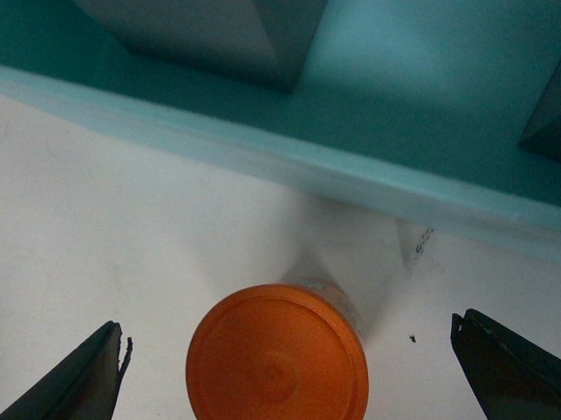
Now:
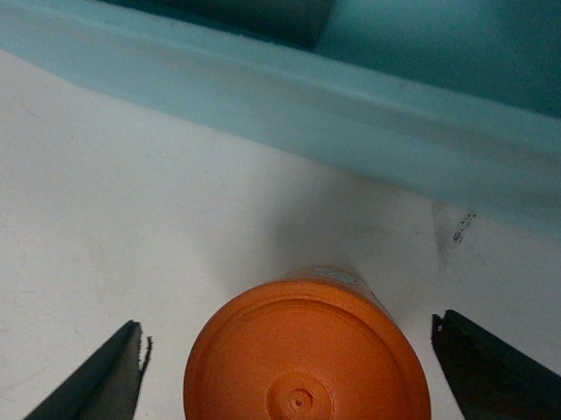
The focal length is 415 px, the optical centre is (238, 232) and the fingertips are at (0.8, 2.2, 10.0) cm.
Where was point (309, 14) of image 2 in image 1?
[283, 70]
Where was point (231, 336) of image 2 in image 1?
[222, 327]
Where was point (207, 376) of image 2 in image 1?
[203, 358]
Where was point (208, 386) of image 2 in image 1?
[204, 365]
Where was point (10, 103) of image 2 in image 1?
[37, 147]
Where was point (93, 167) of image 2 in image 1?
[109, 200]
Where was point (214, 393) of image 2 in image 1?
[207, 370]
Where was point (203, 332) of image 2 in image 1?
[199, 324]
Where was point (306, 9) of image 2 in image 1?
[280, 68]
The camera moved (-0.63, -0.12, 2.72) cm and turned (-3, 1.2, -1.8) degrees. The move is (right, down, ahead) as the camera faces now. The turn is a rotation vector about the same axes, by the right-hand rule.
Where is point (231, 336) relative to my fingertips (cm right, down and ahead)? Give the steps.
In image 1: (222, 327)
Lens distortion: small
Corrected for the turn = (222, 327) rotated by (3, -1.2, 1.8) degrees = (211, 304)
Disparity in y = 304 - 336 = -32 px
Pixels from centre = 304 - 232 = 72 px
Depth = (focal length * move down - pixels from centre * move ahead) / disparity = (415 * (-0.12) - 72 * 2.72) / (-32) = (-49.8 - 195.84) / (-32) = -245.64 / (-32) = 7.7 cm
Right of the camera = (x - centre x) * depth / focal length = (231 - 238) * 7.7 / 415 = -0.1 cm
Down from the camera = (y - centre y) * depth / focal length = (336 - 232) * 7.7 / 415 = 1.9 cm
From the fingertips = (right, down, depth) - fingertips = (-0.1, 1.9, 7.7) - (0.8, 2.2, 10.0) = (-0.9, -0.3, -2.3) cm
If I closed now, would that point be between the fingertips? maybe
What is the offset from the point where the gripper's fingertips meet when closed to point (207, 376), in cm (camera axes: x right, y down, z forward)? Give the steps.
In image 1: (203, 358)
Lens distortion: small
Corrected for the turn = (203, 358) rotated by (3, -1.2, 1.8) degrees = (191, 334)
Disparity in y = 334 - 376 = -42 px
Pixels from centre = 334 - 232 = 102 px
Depth = (focal length * move down - pixels from centre * move ahead) / disparity = (415 * (-0.12) - 102 * 2.72) / (-42) = (-49.8 - 277.44) / (-42) = -327.24 / (-42) = 7.8 cm
Right of the camera = (x - centre x) * depth / focal length = (207 - 238) * 7.8 / 415 = -0.6 cm
Down from the camera = (y - centre y) * depth / focal length = (376 - 232) * 7.8 / 415 = 2.7 cm
From the fingertips = (right, down, depth) - fingertips = (-0.6, 2.7, 7.8) - (0.8, 2.2, 10.0) = (-1.4, 0.5, -2.2) cm
If I closed now, would that point be between the fingertips? yes
